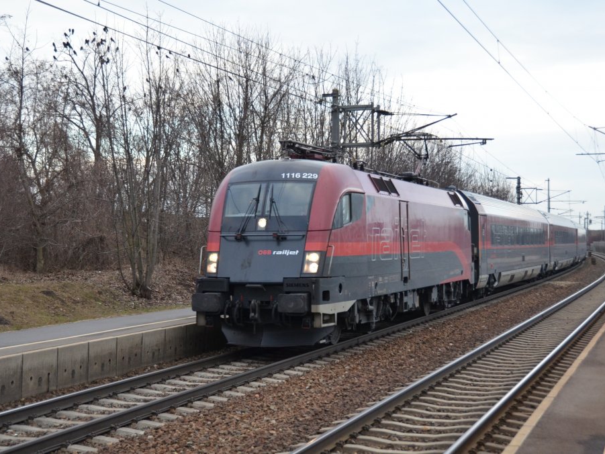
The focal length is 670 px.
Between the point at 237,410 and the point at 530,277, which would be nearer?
the point at 237,410

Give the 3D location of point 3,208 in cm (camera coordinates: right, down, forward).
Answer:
(-889, -55, 1995)

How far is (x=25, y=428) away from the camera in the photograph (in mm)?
7358

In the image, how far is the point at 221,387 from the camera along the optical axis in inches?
366

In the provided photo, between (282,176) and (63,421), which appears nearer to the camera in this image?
(63,421)

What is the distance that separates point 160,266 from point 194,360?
48.0 ft

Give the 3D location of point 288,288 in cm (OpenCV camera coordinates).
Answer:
(-24, 103, 1116)

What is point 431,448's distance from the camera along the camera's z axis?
6744mm

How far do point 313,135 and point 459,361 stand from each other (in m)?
19.8

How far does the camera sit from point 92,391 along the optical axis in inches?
343

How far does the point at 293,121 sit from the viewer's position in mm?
28796

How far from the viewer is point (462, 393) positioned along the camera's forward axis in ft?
30.2

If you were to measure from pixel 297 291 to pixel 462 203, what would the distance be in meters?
11.0

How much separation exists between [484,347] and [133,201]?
12.0 m

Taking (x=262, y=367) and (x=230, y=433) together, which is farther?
(x=262, y=367)

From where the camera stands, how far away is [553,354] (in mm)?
11211

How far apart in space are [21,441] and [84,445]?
689mm

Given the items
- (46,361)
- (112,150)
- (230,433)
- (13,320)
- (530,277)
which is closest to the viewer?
(230,433)

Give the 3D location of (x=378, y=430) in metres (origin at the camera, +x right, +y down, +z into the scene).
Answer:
(0.83, 2.24, 7.28)

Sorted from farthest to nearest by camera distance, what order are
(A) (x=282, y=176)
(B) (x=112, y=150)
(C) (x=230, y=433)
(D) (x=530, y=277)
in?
1. (D) (x=530, y=277)
2. (B) (x=112, y=150)
3. (A) (x=282, y=176)
4. (C) (x=230, y=433)

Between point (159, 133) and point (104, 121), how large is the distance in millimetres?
1624

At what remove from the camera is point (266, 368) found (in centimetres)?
1051

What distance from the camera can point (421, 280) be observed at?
16.2 meters
